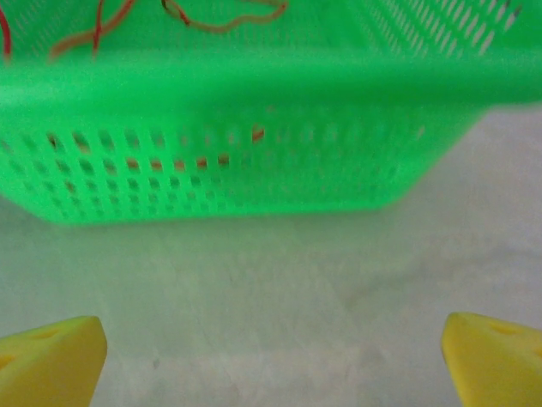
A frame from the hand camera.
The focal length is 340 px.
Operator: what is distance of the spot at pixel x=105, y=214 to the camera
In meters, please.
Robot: ~0.140 m
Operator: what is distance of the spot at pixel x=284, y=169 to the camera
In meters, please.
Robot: ~0.118 m
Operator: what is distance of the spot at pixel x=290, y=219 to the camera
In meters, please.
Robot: ~0.166 m
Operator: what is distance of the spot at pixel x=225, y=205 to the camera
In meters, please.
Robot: ~0.143 m
